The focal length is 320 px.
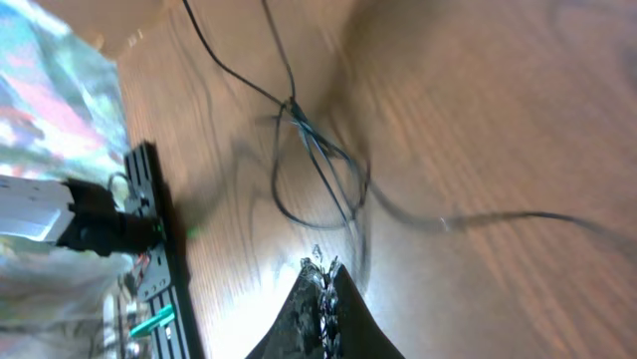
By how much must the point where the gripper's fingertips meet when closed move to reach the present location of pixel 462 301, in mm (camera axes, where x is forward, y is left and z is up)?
(243, -155, -95)

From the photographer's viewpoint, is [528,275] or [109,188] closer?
[528,275]

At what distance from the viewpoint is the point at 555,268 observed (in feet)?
1.026

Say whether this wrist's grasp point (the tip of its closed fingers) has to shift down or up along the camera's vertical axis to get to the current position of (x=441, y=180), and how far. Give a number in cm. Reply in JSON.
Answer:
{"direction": "up", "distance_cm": 3.1}

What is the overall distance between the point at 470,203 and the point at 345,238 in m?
0.153

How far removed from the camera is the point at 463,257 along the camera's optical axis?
13.79 inches

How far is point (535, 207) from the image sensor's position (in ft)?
1.102

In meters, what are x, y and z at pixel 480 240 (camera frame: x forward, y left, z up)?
(0.348, -0.179, -0.068)

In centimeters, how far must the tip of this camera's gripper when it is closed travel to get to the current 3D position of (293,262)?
35.0

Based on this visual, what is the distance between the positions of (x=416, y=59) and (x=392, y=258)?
0.275 m

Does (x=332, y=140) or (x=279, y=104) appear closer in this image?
(x=332, y=140)

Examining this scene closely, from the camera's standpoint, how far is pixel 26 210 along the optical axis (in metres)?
0.363

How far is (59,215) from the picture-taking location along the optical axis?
38.4 centimetres

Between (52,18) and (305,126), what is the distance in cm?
68.1

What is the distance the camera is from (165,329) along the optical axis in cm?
46.0

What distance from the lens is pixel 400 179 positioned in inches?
16.04

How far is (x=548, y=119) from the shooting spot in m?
0.357

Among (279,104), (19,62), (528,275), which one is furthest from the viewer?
(19,62)

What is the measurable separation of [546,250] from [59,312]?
153.5 centimetres

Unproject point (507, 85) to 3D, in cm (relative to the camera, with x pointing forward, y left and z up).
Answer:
(38.7, -23.2, 11.2)

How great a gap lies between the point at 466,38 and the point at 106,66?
2.873 feet

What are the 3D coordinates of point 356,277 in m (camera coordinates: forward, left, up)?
(0.393, -0.050, -0.121)

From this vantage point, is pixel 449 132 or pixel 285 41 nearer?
pixel 449 132

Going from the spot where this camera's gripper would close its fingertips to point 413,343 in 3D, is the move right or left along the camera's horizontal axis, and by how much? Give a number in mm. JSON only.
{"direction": "right", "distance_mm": 106}

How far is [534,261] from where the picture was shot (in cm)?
32.2

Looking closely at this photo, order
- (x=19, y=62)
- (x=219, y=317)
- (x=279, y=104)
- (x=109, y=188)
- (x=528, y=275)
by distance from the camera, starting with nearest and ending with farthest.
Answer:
1. (x=528, y=275)
2. (x=219, y=317)
3. (x=279, y=104)
4. (x=109, y=188)
5. (x=19, y=62)

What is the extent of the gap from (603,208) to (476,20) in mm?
277
